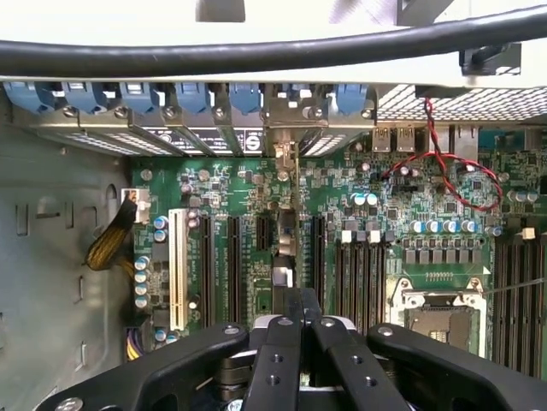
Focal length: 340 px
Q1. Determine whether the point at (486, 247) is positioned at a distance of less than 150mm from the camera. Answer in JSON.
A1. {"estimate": false}

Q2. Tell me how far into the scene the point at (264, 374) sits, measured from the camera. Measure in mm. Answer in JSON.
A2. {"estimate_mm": 80}

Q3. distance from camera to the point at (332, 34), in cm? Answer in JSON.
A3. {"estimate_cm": 9.6}

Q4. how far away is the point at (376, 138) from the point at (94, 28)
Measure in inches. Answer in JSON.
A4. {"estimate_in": 7.4}

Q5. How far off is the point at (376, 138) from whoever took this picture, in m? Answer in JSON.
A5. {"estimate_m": 0.237}

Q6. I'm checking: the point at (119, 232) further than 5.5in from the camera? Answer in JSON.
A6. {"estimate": true}

